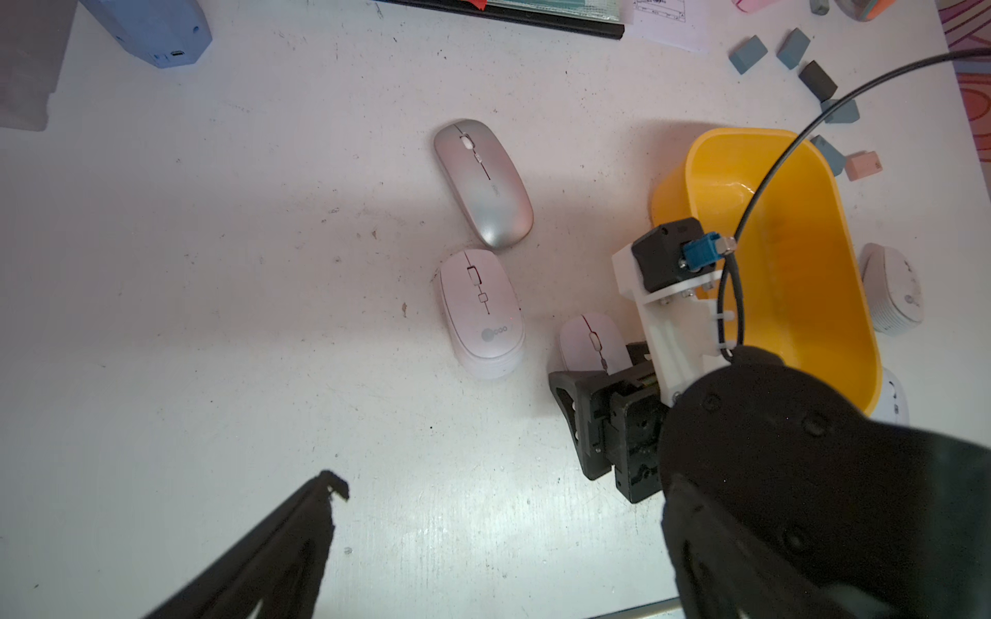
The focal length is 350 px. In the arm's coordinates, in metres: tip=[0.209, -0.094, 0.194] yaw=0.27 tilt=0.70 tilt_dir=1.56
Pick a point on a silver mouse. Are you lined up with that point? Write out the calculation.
Silver mouse: at (482, 182)
Going straight down, the gripper lands at: (442, 422)
Offset right in the image ≈ 0.026 m
Offset up in the image ≈ 0.186 m
Image right, in the arm's axes = (cos(yaw), sin(yaw)) = (cos(0.27), sin(0.27)) = (0.964, 0.267)
Image up, in the arm's axes = (-sin(yaw), cos(yaw)) = (-0.267, 0.964)
Move = offset right · image right + offset up · image up = 0.026 · (0.964, 0.267) + 0.186 · (-0.267, 0.964) = (-0.025, 0.186) m
Goal = tip + move = (0.209, -0.094) + (-0.025, 0.186) = (0.184, 0.092) m
Distance to move = √((-0.025)² + 0.186²) = 0.188 m
Lined up (within 0.02 m)? 0.188 ≥ 0.02, so no
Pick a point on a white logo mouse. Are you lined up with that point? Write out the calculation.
White logo mouse: at (480, 311)
Going straight down, the gripper lands at: (442, 422)
Offset right in the image ≈ 0.024 m
Offset up in the image ≈ 0.078 m
Image right, in the arm's axes = (cos(yaw), sin(yaw)) = (cos(0.27), sin(0.27)) = (0.964, 0.267)
Image up, in the arm's axes = (-sin(yaw), cos(yaw)) = (-0.267, 0.964)
Move = offset right · image right + offset up · image up = 0.024 · (0.964, 0.267) + 0.078 · (-0.267, 0.964) = (0.002, 0.082) m
Goal = tip + move = (0.209, -0.094) + (0.002, 0.082) = (0.211, -0.012) m
Distance to move = √(0.002² + 0.082²) = 0.082 m
Lined up (within 0.02 m)? 0.082 ≥ 0.02, so no
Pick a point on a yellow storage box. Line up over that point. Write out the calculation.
Yellow storage box: at (793, 257)
Going straight down, the gripper lands at: (442, 422)
Offset right in the image ≈ 0.350 m
Offset up in the image ≈ 0.145 m
Image right, in the arm's axes = (cos(yaw), sin(yaw)) = (cos(0.27), sin(0.27)) = (0.964, 0.267)
Image up, in the arm's axes = (-sin(yaw), cos(yaw)) = (-0.267, 0.964)
Move = offset right · image right + offset up · image up = 0.350 · (0.964, 0.267) + 0.145 · (-0.267, 0.964) = (0.299, 0.233) m
Goal = tip + move = (0.209, -0.094) + (0.299, 0.233) = (0.508, 0.139) m
Distance to move = √(0.299² + 0.233²) = 0.379 m
Lined up already (within 0.02 m)? 0.379 ≥ 0.02, so no
